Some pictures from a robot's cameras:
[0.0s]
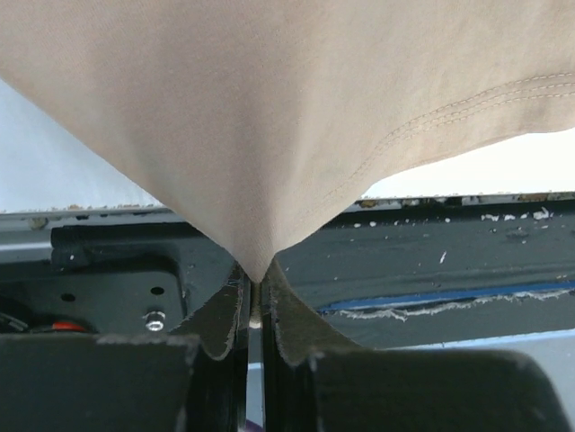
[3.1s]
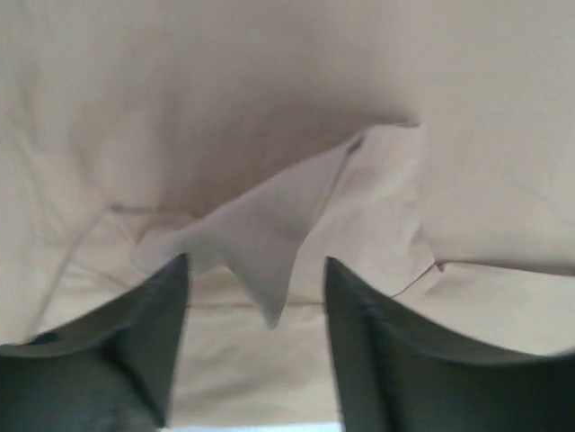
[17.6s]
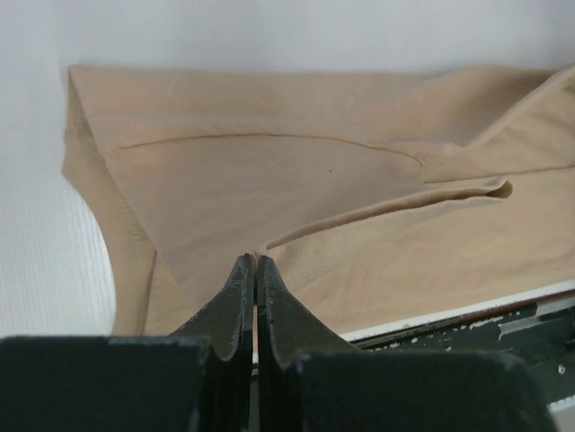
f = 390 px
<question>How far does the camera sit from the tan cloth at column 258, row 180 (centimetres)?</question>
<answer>33.1 cm, roughly.</answer>
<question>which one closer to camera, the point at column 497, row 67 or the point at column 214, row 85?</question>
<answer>The point at column 214, row 85 sits closer.</answer>
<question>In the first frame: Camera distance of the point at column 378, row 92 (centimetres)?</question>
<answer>The depth is 13.6 cm.</answer>
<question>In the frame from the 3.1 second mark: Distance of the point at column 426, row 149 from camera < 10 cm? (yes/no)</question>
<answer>no</answer>
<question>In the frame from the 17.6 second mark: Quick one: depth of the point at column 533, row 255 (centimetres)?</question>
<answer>43.2 cm.</answer>
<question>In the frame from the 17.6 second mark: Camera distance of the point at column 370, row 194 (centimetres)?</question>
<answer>Looks like 35.5 cm.</answer>
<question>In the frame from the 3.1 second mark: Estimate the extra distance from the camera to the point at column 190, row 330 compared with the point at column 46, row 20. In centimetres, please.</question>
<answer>It's 5.6 cm deeper.</answer>
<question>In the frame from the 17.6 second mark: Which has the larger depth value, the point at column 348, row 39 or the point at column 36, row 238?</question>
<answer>The point at column 348, row 39 is deeper.</answer>
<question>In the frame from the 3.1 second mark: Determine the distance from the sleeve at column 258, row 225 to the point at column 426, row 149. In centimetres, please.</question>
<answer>Somewhere around 11.8 cm.</answer>
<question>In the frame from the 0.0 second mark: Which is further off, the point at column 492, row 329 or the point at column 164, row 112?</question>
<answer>The point at column 492, row 329.</answer>
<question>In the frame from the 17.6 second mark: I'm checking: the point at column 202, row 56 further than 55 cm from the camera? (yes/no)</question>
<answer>no</answer>
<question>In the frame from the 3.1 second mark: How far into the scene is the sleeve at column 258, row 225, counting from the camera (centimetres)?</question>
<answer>Close to 21.7 cm.</answer>
